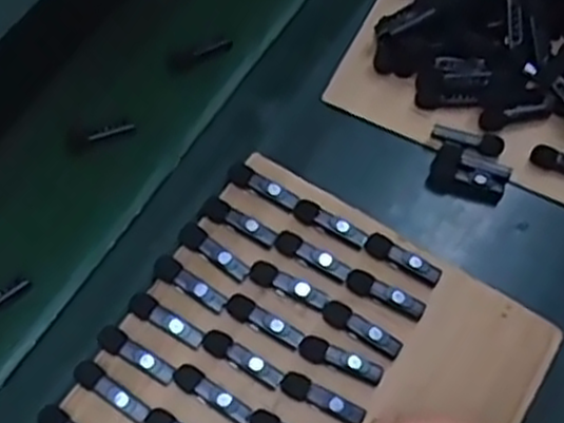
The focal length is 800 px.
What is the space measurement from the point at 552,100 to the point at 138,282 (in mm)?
408

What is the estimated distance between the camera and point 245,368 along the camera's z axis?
23.83 inches

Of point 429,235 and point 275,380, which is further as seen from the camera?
point 429,235

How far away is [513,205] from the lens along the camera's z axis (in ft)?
2.351

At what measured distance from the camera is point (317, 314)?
2.070 feet

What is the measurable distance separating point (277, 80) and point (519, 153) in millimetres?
230

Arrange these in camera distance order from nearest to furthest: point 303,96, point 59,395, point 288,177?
point 59,395
point 288,177
point 303,96

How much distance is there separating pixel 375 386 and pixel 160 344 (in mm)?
168

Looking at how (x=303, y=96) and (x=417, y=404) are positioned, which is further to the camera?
(x=303, y=96)

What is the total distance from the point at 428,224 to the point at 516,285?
0.295ft

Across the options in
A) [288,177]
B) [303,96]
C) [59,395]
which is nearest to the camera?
[59,395]

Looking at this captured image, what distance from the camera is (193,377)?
0.600 metres

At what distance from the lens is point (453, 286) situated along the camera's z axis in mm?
647

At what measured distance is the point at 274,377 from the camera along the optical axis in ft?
1.979

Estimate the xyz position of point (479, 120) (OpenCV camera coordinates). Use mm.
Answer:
(181, -83, 747)

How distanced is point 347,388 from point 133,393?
0.162 meters

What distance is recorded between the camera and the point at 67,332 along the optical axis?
0.632 metres

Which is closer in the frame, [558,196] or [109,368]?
[109,368]

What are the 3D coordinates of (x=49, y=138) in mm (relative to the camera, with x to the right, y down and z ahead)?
(-232, -72, 788)

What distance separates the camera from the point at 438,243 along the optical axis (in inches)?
27.47

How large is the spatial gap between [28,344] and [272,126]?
0.292 metres

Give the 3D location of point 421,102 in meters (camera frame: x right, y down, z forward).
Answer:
(0.129, -0.101, 0.754)

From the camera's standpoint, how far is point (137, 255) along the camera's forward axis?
2.189 ft
